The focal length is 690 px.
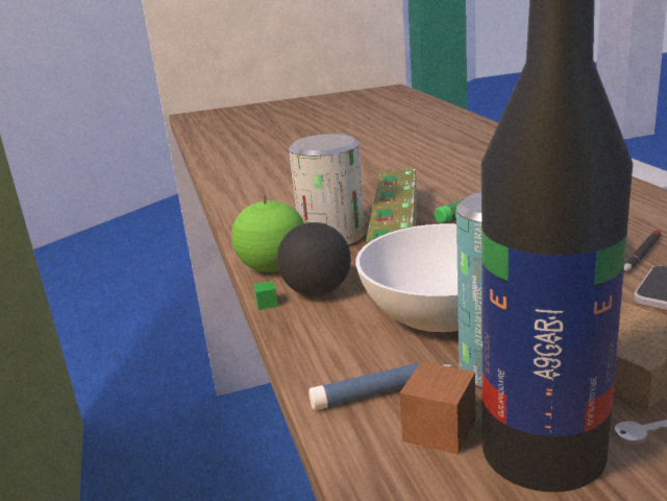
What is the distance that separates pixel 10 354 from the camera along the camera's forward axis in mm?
1147

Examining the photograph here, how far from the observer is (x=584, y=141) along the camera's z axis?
1.043 feet

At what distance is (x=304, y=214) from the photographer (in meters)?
0.735

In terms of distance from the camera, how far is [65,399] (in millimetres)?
1535

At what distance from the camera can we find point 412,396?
42.8 cm

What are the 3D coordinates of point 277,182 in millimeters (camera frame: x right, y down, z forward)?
(-78, -96, 983)

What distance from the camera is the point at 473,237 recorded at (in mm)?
443

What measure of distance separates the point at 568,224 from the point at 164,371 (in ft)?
5.570

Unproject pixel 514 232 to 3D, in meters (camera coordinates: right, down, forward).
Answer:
(0.090, -0.009, 0.340)

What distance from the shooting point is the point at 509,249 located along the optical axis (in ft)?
1.136

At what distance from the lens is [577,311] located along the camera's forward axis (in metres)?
0.345

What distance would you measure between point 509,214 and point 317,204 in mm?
397

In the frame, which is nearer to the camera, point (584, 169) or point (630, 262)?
point (584, 169)

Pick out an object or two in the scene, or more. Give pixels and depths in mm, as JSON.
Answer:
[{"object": "can", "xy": [329, 183], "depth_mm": 710}, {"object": "block", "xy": [266, 295], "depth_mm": 629}, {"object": "key", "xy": [641, 431], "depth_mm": 426}, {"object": "pen", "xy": [642, 251], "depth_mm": 653}]

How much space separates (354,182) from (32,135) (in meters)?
2.349

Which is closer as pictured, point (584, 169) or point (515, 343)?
point (584, 169)

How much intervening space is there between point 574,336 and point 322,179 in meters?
0.400
